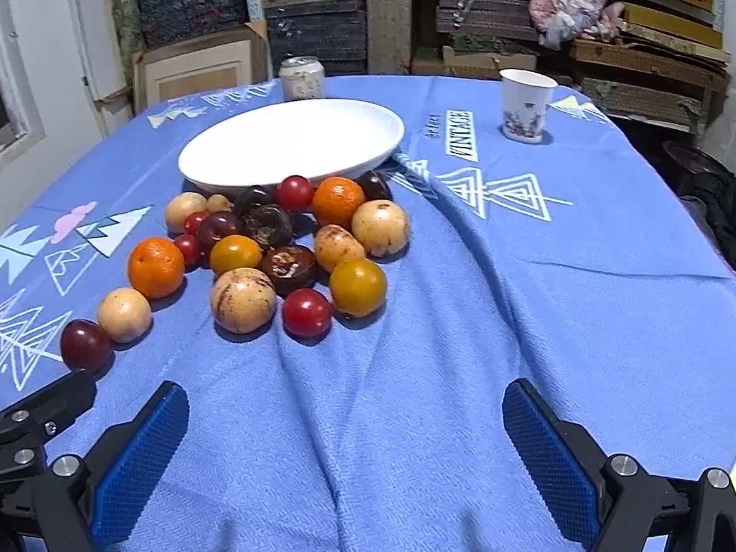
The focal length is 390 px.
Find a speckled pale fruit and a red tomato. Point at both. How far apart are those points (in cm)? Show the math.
Speckled pale fruit: pixel (243, 299), depth ≈ 23.7 cm
Red tomato: pixel (306, 312), depth ≈ 23.3 cm
Gap in the image plane ≈ 4.1 cm
Depth gap = 23.7 - 23.3 = 0.4 cm
Total distance = sqrt(gap in the image plane^2 + depth gap^2) = sqrt(4.1^2 + 0.4^2) = 4.1 cm
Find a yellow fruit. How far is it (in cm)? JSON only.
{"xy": [357, 286], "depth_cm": 23.9}
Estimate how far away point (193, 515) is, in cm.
16.0
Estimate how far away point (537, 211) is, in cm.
32.4
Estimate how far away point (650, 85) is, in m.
0.992
